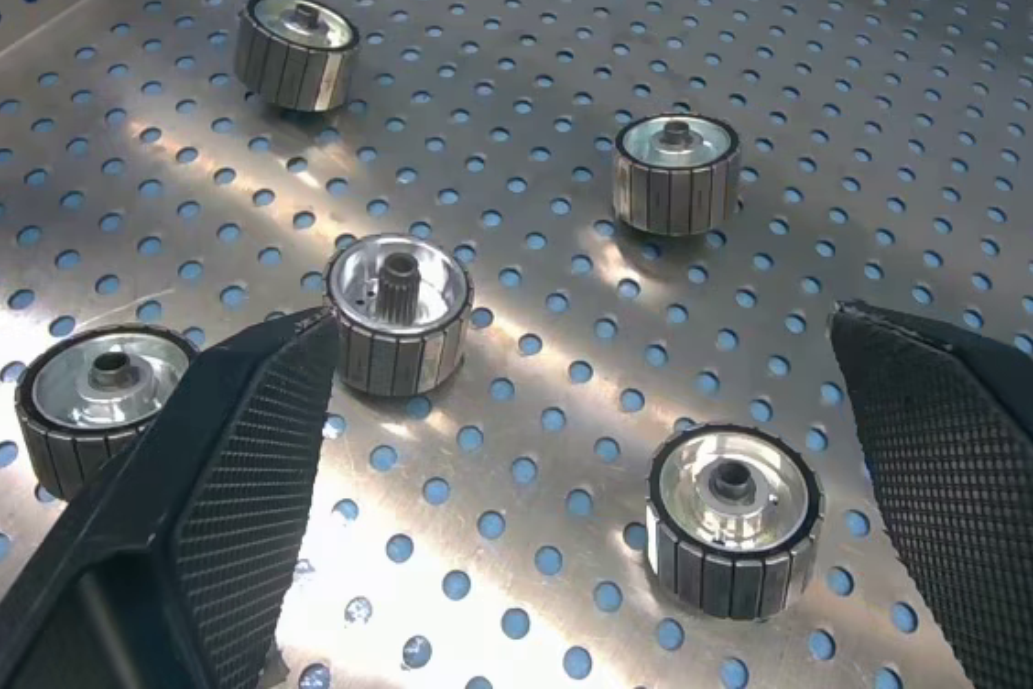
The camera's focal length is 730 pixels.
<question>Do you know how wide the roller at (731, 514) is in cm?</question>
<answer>about 3.7 centimeters</answer>
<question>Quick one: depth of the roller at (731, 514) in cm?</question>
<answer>about 16.3 centimeters</answer>
